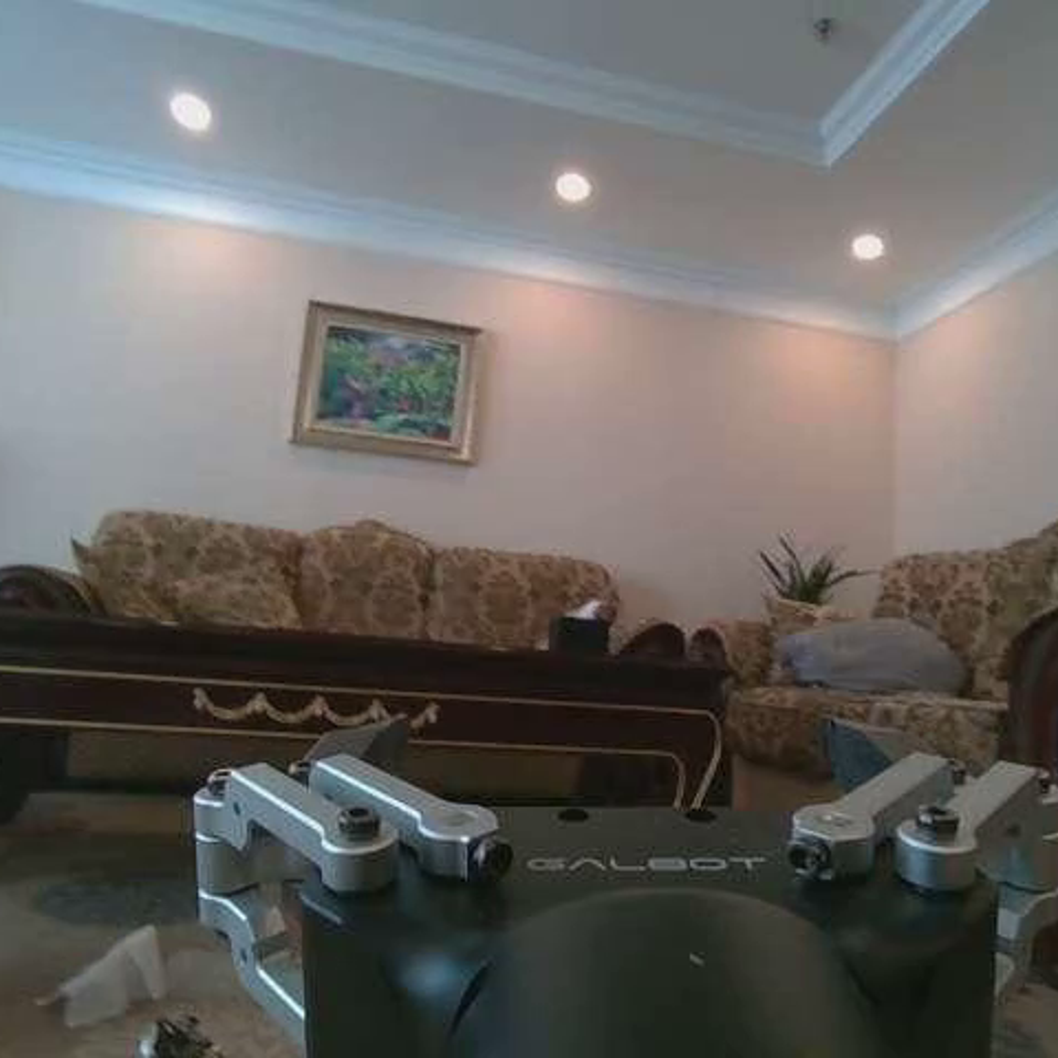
Any idea how wide the white tissue is (centimetres)?
8 cm
How much is the distance from the black tissue box to the white tissue (centimetres)?
117 cm
closest to cam between the black tissue box and the white tissue?
the white tissue
